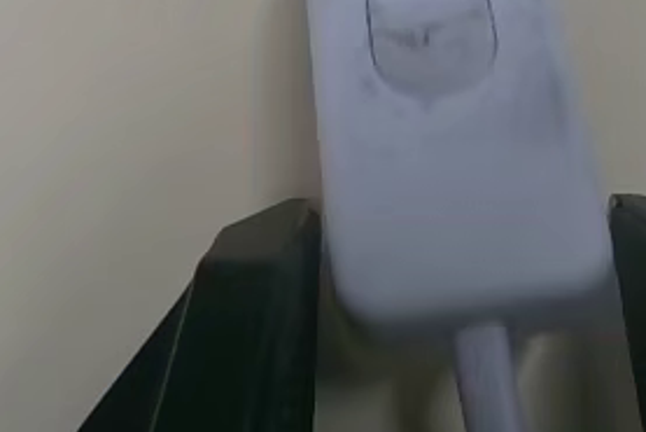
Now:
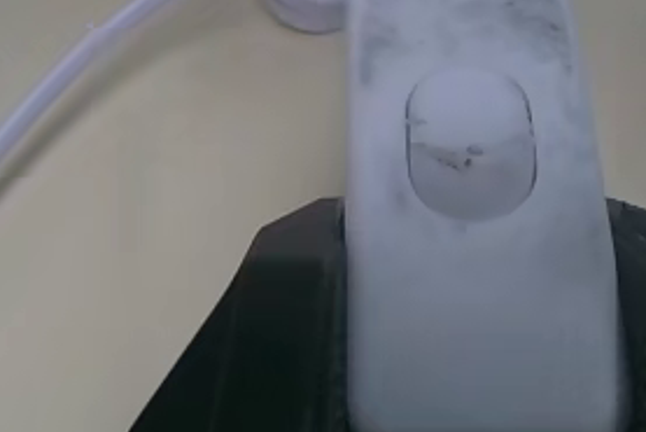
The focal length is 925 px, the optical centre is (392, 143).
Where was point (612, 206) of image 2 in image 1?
on the gripper
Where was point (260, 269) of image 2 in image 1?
on the gripper
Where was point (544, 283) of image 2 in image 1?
moved
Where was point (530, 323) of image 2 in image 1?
moved
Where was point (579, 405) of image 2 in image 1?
moved
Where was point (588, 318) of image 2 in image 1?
moved
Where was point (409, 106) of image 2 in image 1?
moved
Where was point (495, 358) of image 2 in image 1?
moved
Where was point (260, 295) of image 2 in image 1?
on the gripper
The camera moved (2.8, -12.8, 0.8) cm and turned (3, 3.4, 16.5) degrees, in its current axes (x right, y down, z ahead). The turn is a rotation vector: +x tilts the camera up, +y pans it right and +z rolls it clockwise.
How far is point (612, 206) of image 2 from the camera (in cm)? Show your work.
In image 1: it moves with the camera, so can't triangulate
Depth: about 8.3 cm
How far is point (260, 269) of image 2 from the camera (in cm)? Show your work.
In image 1: it moves with the camera, so can't triangulate
Depth: about 7.6 cm
